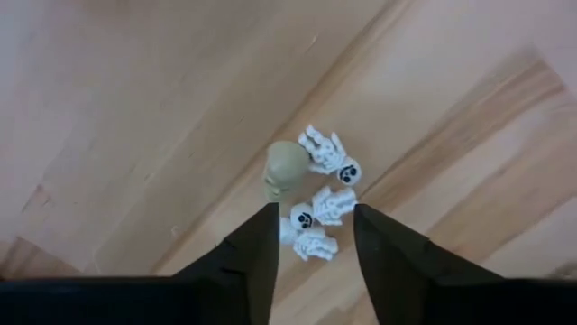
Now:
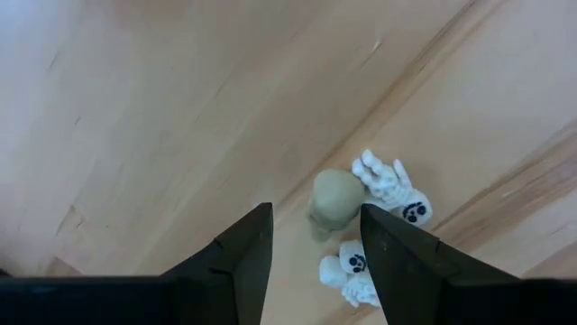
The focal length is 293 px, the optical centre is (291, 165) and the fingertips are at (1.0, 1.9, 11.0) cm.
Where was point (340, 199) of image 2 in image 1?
[289, 165]
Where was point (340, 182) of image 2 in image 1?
[289, 152]
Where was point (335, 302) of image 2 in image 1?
[290, 260]
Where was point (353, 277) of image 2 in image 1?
[303, 233]
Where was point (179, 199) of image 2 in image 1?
[149, 173]
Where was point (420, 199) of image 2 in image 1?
[352, 163]
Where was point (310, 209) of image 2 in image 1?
[265, 174]
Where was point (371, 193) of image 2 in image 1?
[314, 159]
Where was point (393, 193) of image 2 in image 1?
[331, 158]
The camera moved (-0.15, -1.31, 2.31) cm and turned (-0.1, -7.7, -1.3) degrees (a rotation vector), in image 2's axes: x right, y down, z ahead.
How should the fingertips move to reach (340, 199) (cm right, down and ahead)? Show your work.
In image 1: (289, 165)
Lens distortion: small
With the camera's turn undone = (289, 165) rotated by (0.1, 7.7, 1.3) degrees = (329, 165)
Parallax in y = 165 - 199 = -34 px
Pixels from centre = 165 - 165 = 0 px
Depth = (focal length * move down - pixels from centre * move ahead) / parallax = (293 * (-1.31) - 0 * 2.31) / (-34) = (-383.83 - 0) / (-34) = -383.83 / (-34) = 11.3 cm
Right of the camera = (x - centre x) * depth / focal length = (340 - 291) * 11.3 / 293 = 1.9 cm
Down from the camera = (y - centre y) * depth / focal length = (199 - 165) * 11.3 / 293 = 1.3 cm
From the fingertips = (right, down, depth) - fingertips = (1.9, 1.3, 11.3) - (1.0, 1.9, 11.0) = (0.9, -0.6, 0.3) cm
Would closing now pinch that exact spot? maybe
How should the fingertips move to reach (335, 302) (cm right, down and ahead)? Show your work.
In image 1: (290, 260)
Lens distortion: small
With the camera's turn undone = (290, 260) rotated by (0.1, 7.7, 1.3) degrees = (327, 261)
Parallax in y = 261 - 302 = -41 px
Pixels from centre = 261 - 165 = 96 px
Depth = (focal length * move down - pixels from centre * move ahead) / parallax = (293 * (-1.31) - 96 * 2.31) / (-41) = (-383.83 - 221.76) / (-41) = -605.59 / (-41) = 14.8 cm
Right of the camera = (x - centre x) * depth / focal length = (335 - 291) * 14.8 / 293 = 2.2 cm
Down from the camera = (y - centre y) * depth / focal length = (302 - 165) * 14.8 / 293 = 6.9 cm
From the fingertips = (right, down, depth) - fingertips = (2.2, 6.9, 14.8) - (1.0, 1.9, 11.0) = (1.2, 5.0, 3.8) cm
Would closing now pinch that exact spot? no
